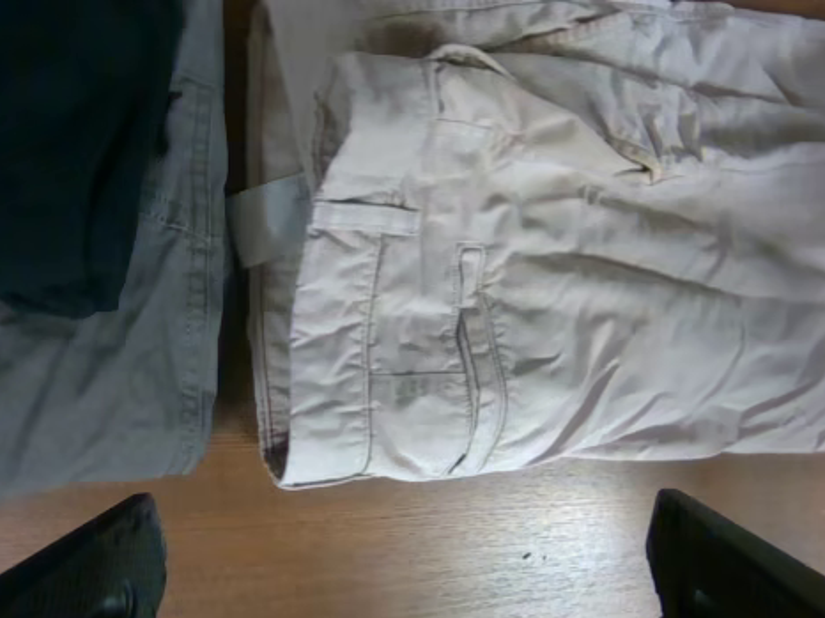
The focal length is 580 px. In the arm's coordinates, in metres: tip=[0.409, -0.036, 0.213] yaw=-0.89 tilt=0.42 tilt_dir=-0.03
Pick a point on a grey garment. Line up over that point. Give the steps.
Grey garment: at (9, 404)
Going straight down, the gripper lands at: (300, 343)
Gap right in the image ≈ -0.112 m
Gap up in the image ≈ -0.017 m
Image right, in the arm's axes = (cos(yaw), sin(yaw)) = (cos(-0.89), sin(-0.89)) = (0.629, -0.777)
Image up, in the arm's axes = (-sin(yaw), cos(yaw)) = (0.777, 0.629)
Move = gap right × image right + gap up × image up = -0.112 × (0.629, -0.777) + (-0.017) × (0.777, 0.629) = (-0.084, 0.076) m
Goal = tip + move = (0.409, -0.036) + (-0.084, 0.076) = (0.325, 0.040) m
Length of the move = √((-0.084)² + 0.076²) = 0.113 m
Already lined up (within 0.02 m)? 0.113 ≥ 0.02, so no
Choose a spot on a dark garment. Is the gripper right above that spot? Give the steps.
Dark garment: at (6, 96)
Going straight down, the gripper lands at: (300, 343)
Gap right in the image ≈ -0.097 m
Gap up in the image ≈ 0.091 m
Image right, in the arm's axes = (cos(yaw), sin(yaw)) = (cos(-0.89), sin(-0.89)) = (0.629, -0.777)
Image up, in the arm's axes = (-sin(yaw), cos(yaw)) = (0.777, 0.629)
Move = gap right × image right + gap up × image up = -0.097 × (0.629, -0.777) + 0.091 × (0.777, 0.629) = (0.010, 0.133) m
Goal = tip + move = (0.409, -0.036) + (0.010, 0.133) = (0.419, 0.097) m
Length of the move = √(0.010² + 0.133²) = 0.133 m
Lined up (within 0.02 m)? 0.133 ≥ 0.02, so no
